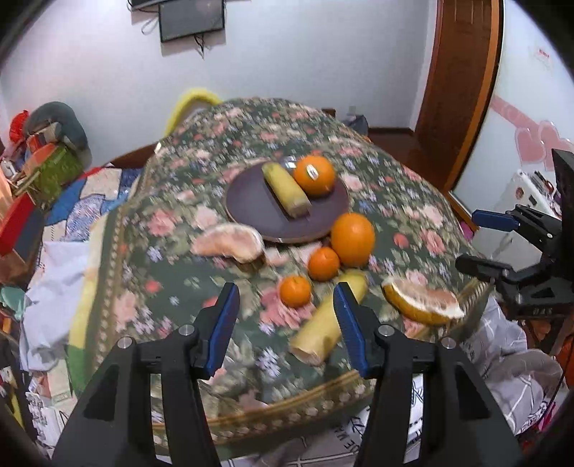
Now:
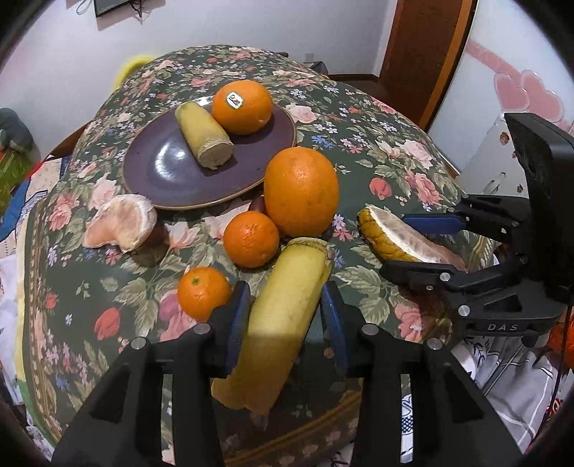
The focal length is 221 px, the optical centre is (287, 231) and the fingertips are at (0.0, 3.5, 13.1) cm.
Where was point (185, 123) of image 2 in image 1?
[274, 181]
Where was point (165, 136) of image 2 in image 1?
[255, 185]
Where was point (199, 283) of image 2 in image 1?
[298, 285]
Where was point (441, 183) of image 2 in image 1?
[447, 238]
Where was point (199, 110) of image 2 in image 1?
[284, 173]
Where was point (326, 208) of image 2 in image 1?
[367, 251]
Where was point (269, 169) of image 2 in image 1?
[336, 225]
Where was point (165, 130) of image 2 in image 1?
[254, 180]
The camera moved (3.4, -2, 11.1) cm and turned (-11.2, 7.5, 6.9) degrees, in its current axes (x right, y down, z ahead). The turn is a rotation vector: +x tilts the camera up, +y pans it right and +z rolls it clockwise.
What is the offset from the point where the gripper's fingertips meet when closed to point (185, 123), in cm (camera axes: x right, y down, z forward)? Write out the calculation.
Same point in image 1: (274, 181)
Lens distortion: too large to triangulate
Depth by eye ≈ 19.6 cm
Right of the camera ≈ -10.8 cm
Down from the camera ≈ -11.4 cm
From the fingertips = (right, down, depth) - fingertips = (-10.8, -11.4, 19.6) - (0.0, 3.5, 13.1) = (-10.8, -14.9, 6.5) cm
Would closing now pinch that exact spot? no
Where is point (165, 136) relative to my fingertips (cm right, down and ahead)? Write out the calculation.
Same point in image 1: (255, 185)
Lens distortion: too large to triangulate
Depth by eye ≈ 21.8 cm
Right of the camera ≈ -14.7 cm
Down from the camera ≈ -11.4 cm
From the fingertips = (right, down, depth) - fingertips = (-14.7, -11.4, 21.8) - (0.0, 3.5, 13.1) = (-14.7, -14.9, 8.7) cm
Would closing now pinch that exact spot? no
